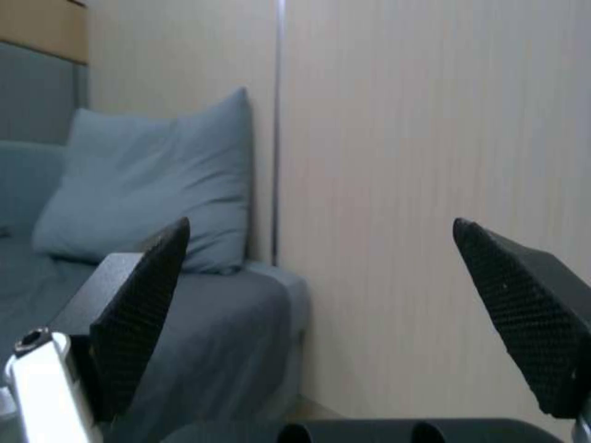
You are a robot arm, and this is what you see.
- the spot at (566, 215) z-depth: 20.9 inches
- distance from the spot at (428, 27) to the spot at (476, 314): 18.4 inches
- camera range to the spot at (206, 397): 21.3 inches
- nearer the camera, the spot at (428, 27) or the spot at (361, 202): the spot at (428, 27)
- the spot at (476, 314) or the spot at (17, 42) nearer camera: the spot at (476, 314)
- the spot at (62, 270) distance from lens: 30.5 inches
